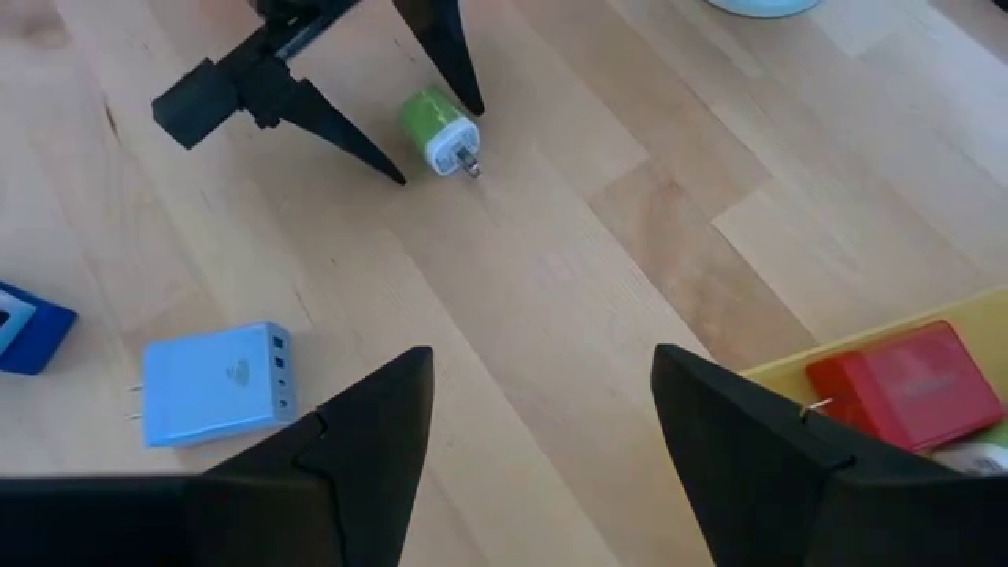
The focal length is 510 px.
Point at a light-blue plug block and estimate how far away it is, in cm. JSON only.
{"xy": [218, 377], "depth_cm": 22.0}
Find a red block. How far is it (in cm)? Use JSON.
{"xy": [907, 388], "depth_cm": 21.3}
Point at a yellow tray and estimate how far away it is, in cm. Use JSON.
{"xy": [978, 315], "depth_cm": 25.2}
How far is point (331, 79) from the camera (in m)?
0.30
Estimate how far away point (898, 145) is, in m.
0.28
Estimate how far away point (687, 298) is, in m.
0.26
